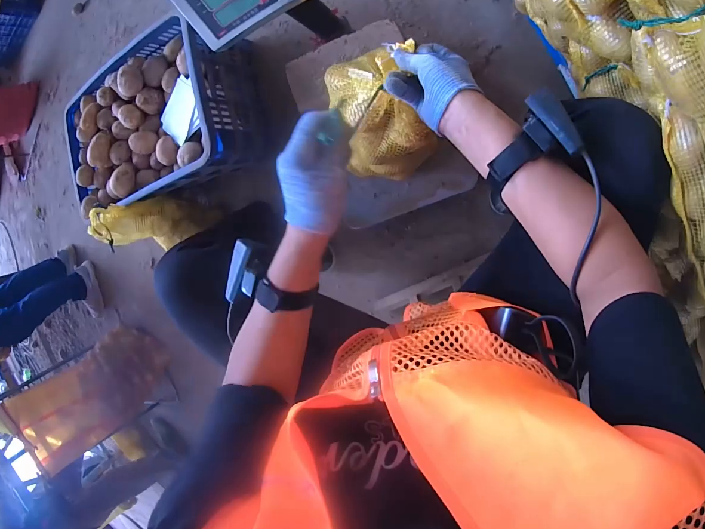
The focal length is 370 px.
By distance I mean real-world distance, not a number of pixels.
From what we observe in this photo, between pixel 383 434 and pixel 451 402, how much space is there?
0.069 m

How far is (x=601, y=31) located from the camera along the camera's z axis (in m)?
0.277

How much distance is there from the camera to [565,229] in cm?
28.3

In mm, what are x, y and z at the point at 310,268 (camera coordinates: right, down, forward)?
(-44, 4, 385)

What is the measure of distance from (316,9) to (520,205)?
496mm

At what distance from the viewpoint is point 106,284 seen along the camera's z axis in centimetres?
124.7

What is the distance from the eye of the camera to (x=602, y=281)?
266 millimetres

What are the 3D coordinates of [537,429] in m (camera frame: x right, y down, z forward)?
(0.106, 0.096, 0.177)

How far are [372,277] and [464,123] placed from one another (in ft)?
1.980

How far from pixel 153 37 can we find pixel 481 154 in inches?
29.10

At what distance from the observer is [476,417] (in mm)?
207

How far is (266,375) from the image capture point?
37.6 cm

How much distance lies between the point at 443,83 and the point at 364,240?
574 mm

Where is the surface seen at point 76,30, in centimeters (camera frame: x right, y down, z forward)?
(-117.8, -97.8, 98.1)

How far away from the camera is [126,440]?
1.374 m

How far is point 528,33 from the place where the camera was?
604 mm

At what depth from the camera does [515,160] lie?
0.956ft

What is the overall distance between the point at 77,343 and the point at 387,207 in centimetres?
171.9
